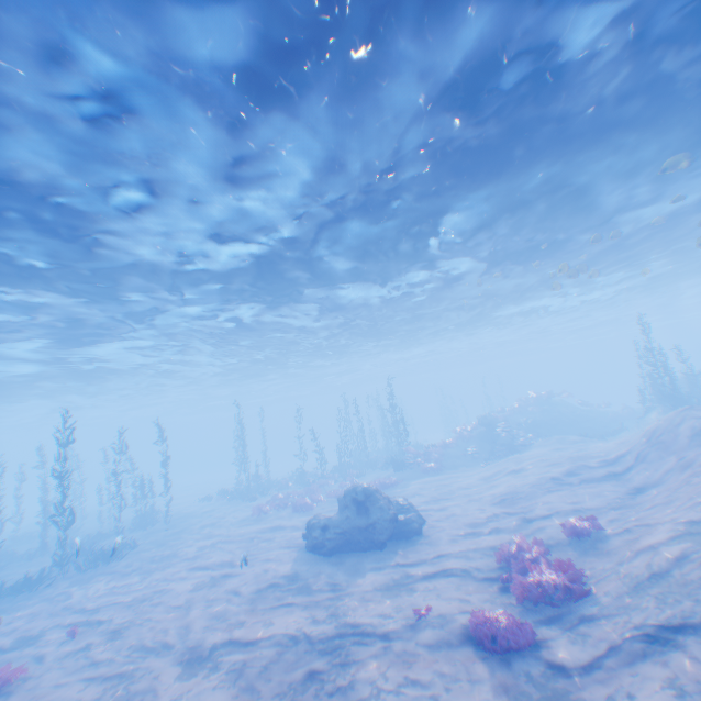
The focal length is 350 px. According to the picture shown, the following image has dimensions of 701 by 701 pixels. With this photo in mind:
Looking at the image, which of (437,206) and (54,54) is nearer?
(54,54)

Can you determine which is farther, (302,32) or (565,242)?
(565,242)

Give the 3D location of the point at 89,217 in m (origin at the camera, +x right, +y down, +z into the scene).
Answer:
(-8.34, -4.27, 11.25)

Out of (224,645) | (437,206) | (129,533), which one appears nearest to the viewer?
(224,645)

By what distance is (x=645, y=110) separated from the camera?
35.5ft

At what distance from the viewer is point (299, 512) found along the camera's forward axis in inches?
862

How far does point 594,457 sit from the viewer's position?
1707 centimetres

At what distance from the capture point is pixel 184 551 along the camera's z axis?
17.9m

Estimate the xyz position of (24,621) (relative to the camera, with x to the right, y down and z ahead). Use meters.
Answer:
(-11.71, 9.74, 12.65)

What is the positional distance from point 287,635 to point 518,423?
2743 cm

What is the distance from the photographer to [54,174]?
940 centimetres

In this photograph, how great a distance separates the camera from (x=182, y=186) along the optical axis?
10.6 m

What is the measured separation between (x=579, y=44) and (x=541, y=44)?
40.3 inches

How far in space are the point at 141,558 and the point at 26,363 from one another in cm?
1688

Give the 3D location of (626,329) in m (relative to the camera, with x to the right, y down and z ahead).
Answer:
(51.07, -3.95, 64.91)

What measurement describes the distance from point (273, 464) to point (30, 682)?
52.5 meters

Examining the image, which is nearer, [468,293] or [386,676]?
[386,676]

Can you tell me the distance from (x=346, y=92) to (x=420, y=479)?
2305cm

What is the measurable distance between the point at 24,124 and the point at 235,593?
47.0 feet

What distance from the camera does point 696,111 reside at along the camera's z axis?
11.2m

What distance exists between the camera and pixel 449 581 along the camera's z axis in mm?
10201

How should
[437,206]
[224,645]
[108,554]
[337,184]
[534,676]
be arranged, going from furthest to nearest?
1. [108,554]
2. [437,206]
3. [337,184]
4. [224,645]
5. [534,676]

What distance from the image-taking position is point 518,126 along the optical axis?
10.6m
